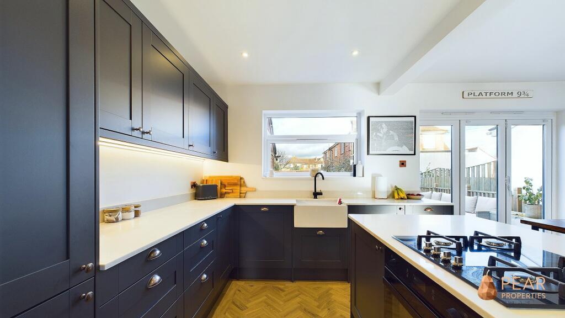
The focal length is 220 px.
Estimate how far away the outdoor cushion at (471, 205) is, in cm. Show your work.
Edge pixels: (471, 196), (471, 213)
True span ≈ 25.9 cm
Apparent span = 213 - 196 = 17 px
Depth = focal length · true span / apparent span = 220 · 25.9 / 17 = 335.2 cm
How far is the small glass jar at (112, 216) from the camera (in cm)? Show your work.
Edge pixels: (103, 215), (121, 215)
True span ≈ 12.5 cm
Apparent span = 121 - 103 = 18 px
Depth = focal length · true span / apparent span = 220 · 12.5 / 18 = 152.8 cm
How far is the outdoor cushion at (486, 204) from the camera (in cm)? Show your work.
Edge pixels: (476, 204), (496, 204)
True span ≈ 30.9 cm
Apparent span = 496 - 476 = 20 px
Depth = focal length · true span / apparent span = 220 · 30.9 / 20 = 339.9 cm
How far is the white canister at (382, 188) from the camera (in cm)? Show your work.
Edge pixels: (381, 176), (381, 199)
True span ≈ 32.0 cm
Apparent span = 199 - 176 = 23 px
Depth = focal length · true span / apparent span = 220 · 32.0 / 23 = 306.1 cm
